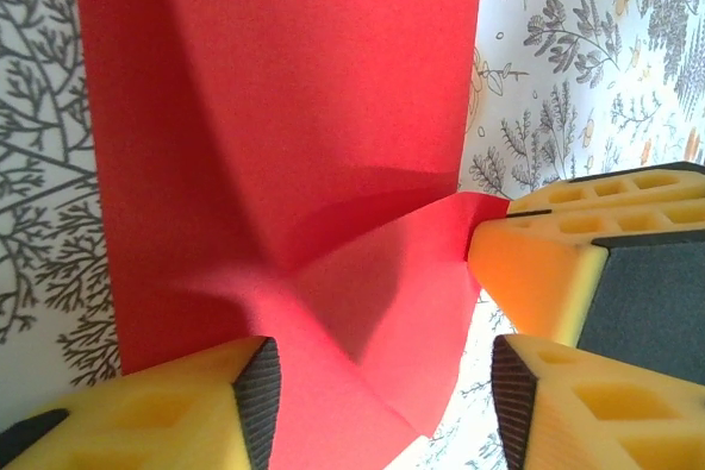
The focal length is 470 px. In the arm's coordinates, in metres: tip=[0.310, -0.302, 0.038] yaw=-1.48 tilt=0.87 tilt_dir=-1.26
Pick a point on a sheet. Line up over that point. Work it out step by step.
Sheet: pixel (289, 101)
Spot straight below the gripper: (319, 319)
Offset right in the image ≈ -0.005 m
Offset up in the image ≈ 0.050 m
Image right, in the arm's axes = (cos(yaw), sin(yaw)) = (cos(-1.48), sin(-1.48)) = (0.091, -0.996)
Image up, in the arm's axes = (-sin(yaw), cos(yaw)) = (0.996, 0.091)
Move = offset right · image right + offset up · image up = -0.005 · (0.091, -0.996) + 0.050 · (0.996, 0.091) = (0.049, 0.010) m
New position = tip + move = (0.310, -0.302) + (0.049, 0.010) = (0.359, -0.292) m
Length of the move = √(0.049² + 0.010²) = 0.050 m
Lined up before the move (within 0.02 m)? 0.050 ≥ 0.02, so no
